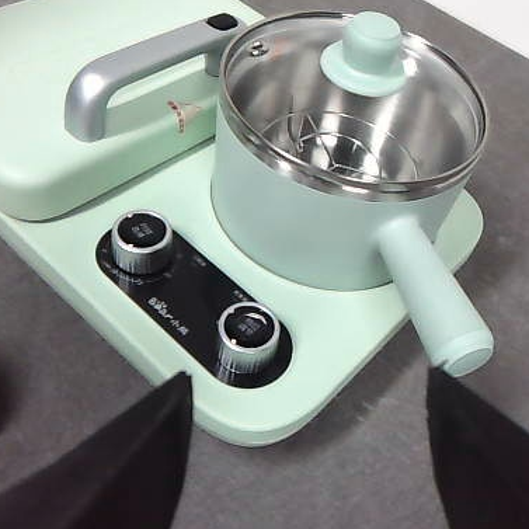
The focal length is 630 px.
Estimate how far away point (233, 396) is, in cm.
32.4
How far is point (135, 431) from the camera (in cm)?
9.5
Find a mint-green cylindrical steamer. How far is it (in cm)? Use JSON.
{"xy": [368, 192], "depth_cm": 31.9}
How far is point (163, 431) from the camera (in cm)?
10.1
